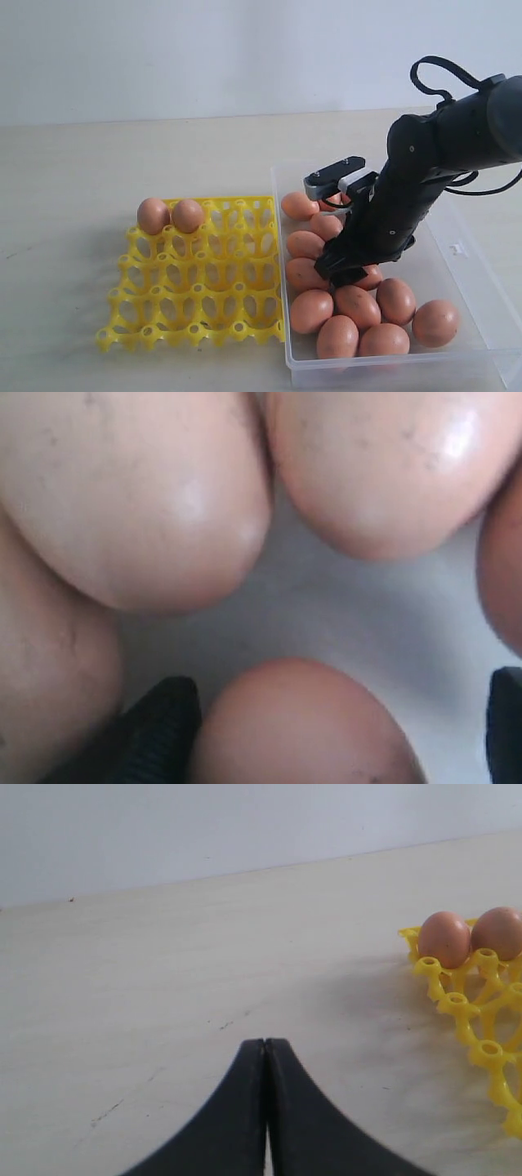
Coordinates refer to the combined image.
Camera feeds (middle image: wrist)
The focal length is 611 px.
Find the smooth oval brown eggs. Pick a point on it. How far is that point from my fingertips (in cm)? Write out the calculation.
Where the fingertips would meet: at (344, 719), depth: about 12.0 cm
Smooth oval brown eggs: at (307, 772), depth: about 8.6 cm
Ahead = object depth - fingertip depth = 8.6 - 12.0 = -3.4 cm
Right of the fingertips: about -0.6 cm
Down from the fingertips: about -0.2 cm
Straight-line distance = sqrt(ahead^2 + right^2 + down^2) = sqrt((-3.4)^2 + (-0.6)^2 + (-0.2)^2) = 3.5 cm
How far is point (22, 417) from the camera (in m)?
0.085
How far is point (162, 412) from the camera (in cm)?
8.5
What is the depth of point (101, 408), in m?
0.084
